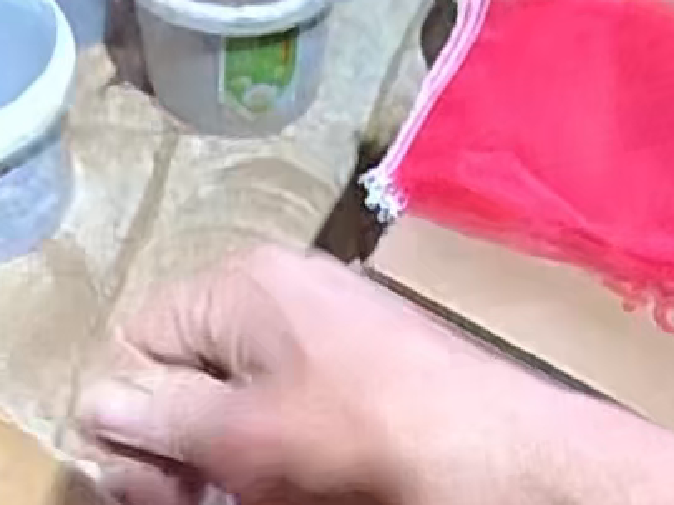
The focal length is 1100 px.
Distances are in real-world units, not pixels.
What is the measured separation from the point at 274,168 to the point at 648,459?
857 millimetres

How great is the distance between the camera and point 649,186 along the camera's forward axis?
68.1cm

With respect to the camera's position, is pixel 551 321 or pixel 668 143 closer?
pixel 551 321

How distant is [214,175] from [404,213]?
443 millimetres

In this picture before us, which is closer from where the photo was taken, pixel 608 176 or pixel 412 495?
pixel 412 495

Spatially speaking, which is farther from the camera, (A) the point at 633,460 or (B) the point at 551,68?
(B) the point at 551,68

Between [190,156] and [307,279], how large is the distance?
81.5 cm

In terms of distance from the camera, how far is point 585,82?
0.720 m

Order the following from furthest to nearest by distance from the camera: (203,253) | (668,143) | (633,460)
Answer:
(203,253) → (668,143) → (633,460)

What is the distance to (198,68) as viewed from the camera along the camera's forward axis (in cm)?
105.5

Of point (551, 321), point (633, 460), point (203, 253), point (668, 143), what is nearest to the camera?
point (633, 460)

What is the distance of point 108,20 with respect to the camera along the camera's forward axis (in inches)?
45.14

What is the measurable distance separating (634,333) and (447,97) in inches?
7.84

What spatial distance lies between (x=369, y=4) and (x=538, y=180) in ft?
1.991

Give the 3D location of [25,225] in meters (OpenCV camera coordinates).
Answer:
(-0.274, -0.024, 0.956)

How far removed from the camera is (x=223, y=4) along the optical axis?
3.166 ft

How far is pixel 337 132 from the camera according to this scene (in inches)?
44.37

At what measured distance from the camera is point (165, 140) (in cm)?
108.8

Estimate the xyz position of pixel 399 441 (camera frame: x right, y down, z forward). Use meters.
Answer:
(0.014, 0.044, 0.254)

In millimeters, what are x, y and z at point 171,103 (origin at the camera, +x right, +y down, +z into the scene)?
(-166, -149, 1099)

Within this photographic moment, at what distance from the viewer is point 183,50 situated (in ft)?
3.477

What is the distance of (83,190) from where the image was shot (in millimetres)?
1056

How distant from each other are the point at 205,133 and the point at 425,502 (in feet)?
2.845
